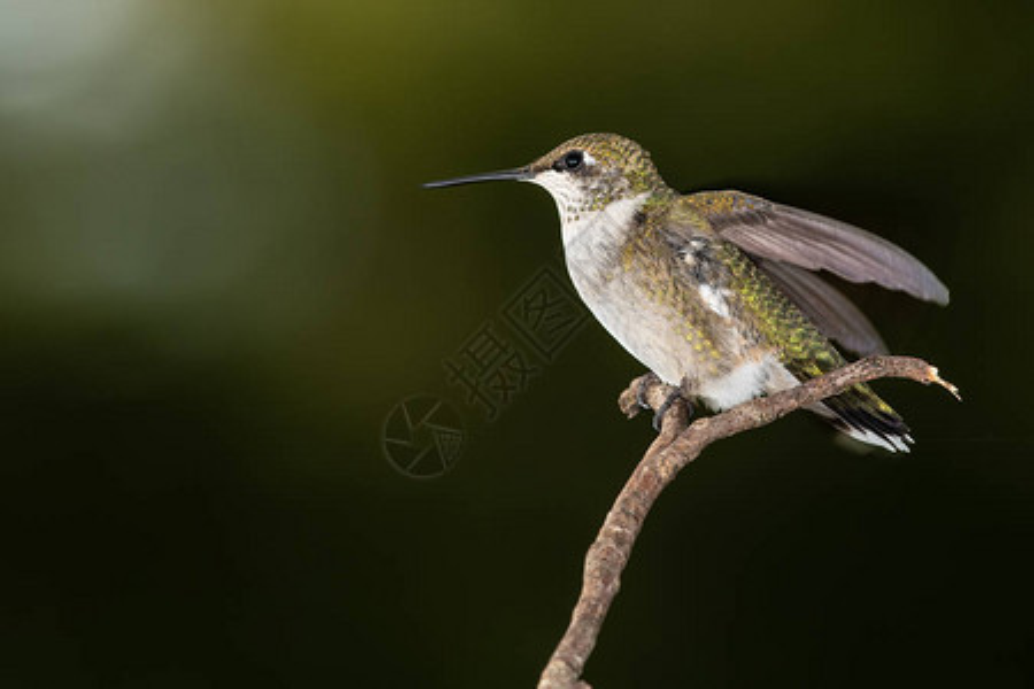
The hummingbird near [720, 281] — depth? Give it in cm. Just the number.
27.2
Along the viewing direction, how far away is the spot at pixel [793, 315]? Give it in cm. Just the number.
27.6
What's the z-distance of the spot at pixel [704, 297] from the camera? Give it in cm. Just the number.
27.1
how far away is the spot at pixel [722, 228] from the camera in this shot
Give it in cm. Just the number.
26.6
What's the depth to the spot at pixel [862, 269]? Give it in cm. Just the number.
24.1
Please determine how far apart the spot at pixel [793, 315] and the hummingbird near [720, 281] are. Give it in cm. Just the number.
1.4
